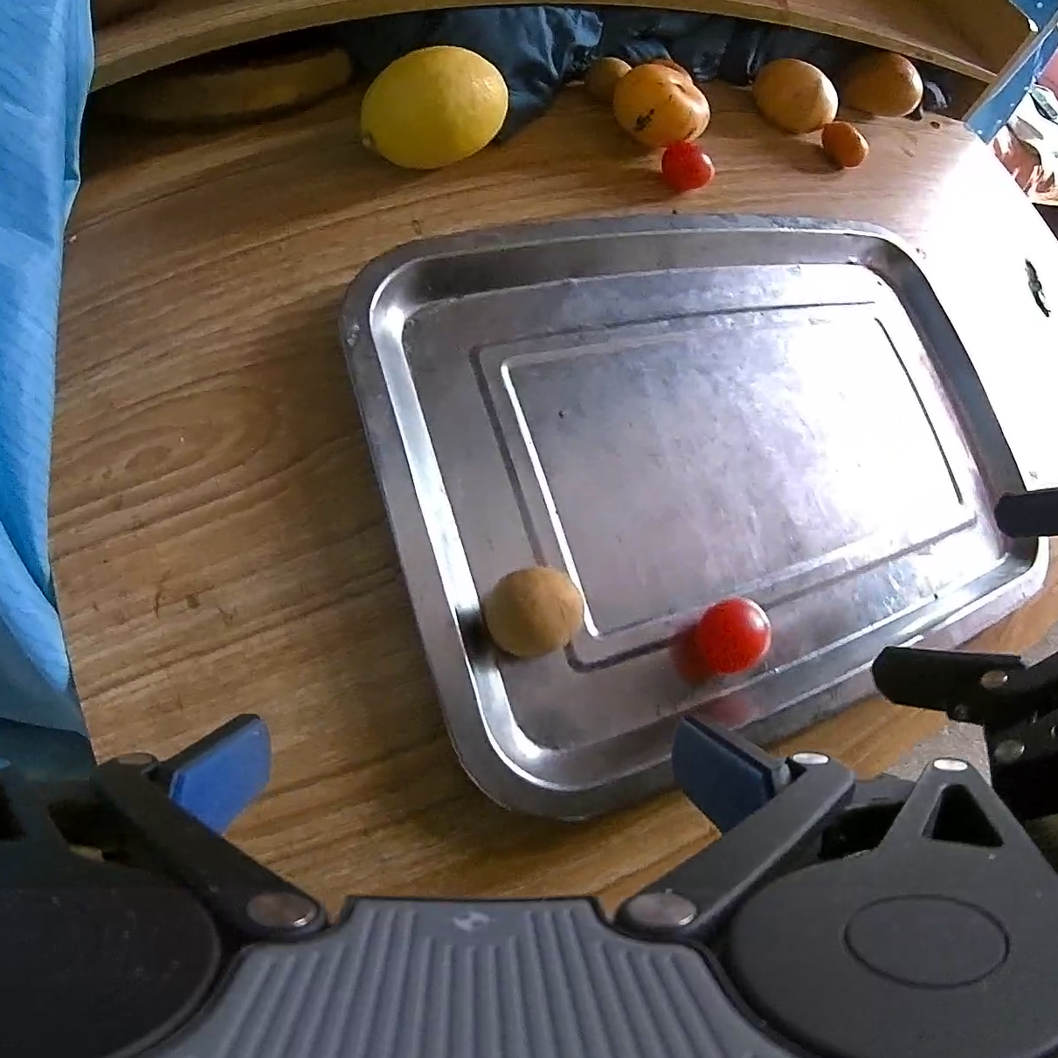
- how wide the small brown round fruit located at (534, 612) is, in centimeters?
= 2.8
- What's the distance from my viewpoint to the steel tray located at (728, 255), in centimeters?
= 23.7
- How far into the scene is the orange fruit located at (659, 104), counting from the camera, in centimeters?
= 23.1
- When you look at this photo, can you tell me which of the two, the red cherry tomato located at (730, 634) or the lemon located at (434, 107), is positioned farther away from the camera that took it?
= lemon
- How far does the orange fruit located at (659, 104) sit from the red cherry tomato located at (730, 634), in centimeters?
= 23.5
